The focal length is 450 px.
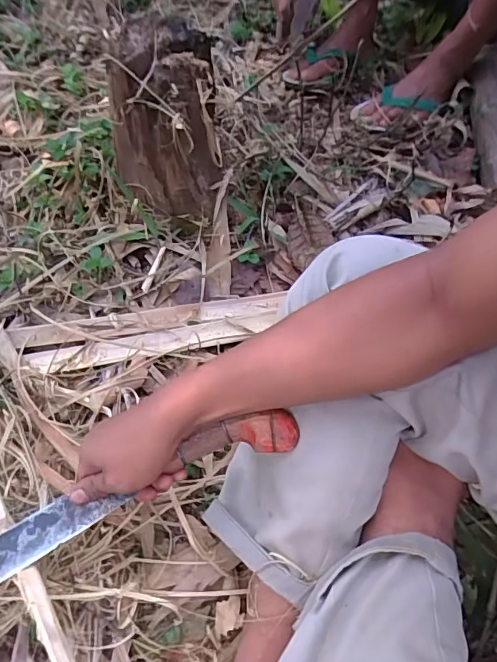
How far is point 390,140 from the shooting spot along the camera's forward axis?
2.688ft

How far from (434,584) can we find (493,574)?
6.66 inches

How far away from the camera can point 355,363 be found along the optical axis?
1.109 ft

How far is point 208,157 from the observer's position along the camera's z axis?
2.116 feet

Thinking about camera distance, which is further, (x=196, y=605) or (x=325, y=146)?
(x=325, y=146)

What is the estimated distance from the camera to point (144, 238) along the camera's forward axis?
0.663 meters

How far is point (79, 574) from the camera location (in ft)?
1.413

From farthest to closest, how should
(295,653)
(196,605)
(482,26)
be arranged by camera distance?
1. (482,26)
2. (196,605)
3. (295,653)

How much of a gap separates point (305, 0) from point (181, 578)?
2.898 feet

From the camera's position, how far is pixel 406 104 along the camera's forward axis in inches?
33.10

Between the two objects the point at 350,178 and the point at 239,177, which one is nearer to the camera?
the point at 239,177

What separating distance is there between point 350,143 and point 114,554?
74.7 cm

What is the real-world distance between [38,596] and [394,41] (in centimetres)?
124.3

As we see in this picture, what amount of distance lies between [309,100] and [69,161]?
450mm

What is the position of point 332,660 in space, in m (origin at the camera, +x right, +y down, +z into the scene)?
(0.059, 0.231, 0.311)

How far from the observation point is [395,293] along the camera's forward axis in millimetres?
333

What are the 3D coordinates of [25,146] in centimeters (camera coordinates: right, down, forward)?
(-40.3, -33.1, 81.0)

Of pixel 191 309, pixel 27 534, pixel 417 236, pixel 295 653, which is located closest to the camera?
pixel 295 653

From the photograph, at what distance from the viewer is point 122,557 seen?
455 millimetres

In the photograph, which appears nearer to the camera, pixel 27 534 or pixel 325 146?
pixel 27 534

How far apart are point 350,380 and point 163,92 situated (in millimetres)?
432

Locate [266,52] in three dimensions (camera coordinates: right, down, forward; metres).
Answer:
(0.035, -0.599, 1.008)

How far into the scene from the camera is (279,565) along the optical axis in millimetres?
384
